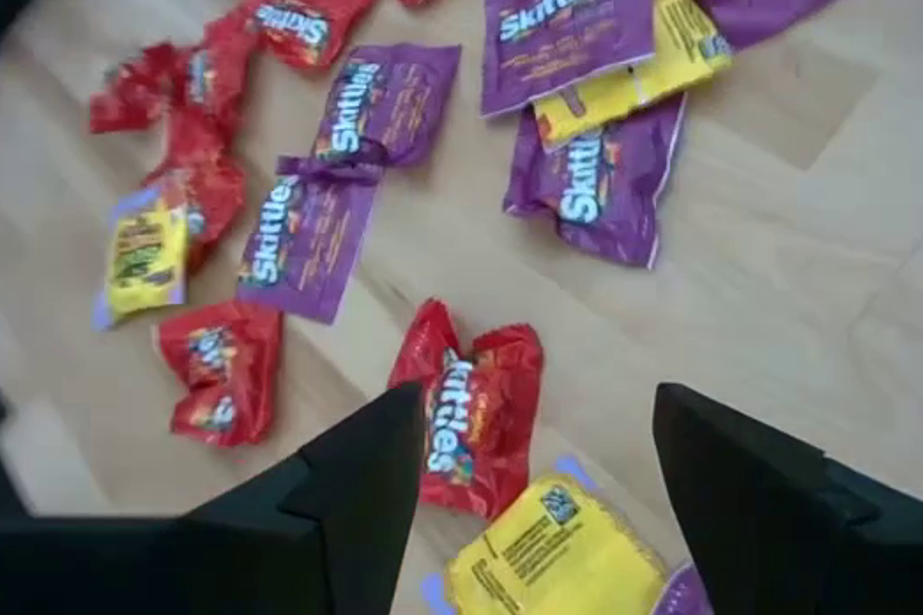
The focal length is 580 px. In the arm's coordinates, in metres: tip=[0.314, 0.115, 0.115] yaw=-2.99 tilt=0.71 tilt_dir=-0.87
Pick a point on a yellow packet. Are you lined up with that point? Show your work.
Yellow packet: at (538, 548)
Where the gripper would land if it went straight down: (646, 416)
Gap right in the picture ≈ -0.040 m
Gap up in the picture ≈ -0.049 m
Picture right, in the arm's axes = (cos(yaw), sin(yaw)) = (cos(-2.99), sin(-2.99)) = (-0.989, -0.151)
Picture up, in the arm's axes = (-sin(yaw), cos(yaw)) = (0.151, -0.989)
Move = gap right * picture right + gap up * picture up = -0.040 * (-0.989, -0.151) + (-0.049) * (0.151, -0.989) = (0.032, 0.055) m
Target = tip + move = (0.314, 0.115) + (0.032, 0.055) = (0.346, 0.170) m
Length of the move = sqrt(0.032^2 + 0.055^2) = 0.064 m
Lined up (within 0.02 m)? 0.064 >= 0.02, so no
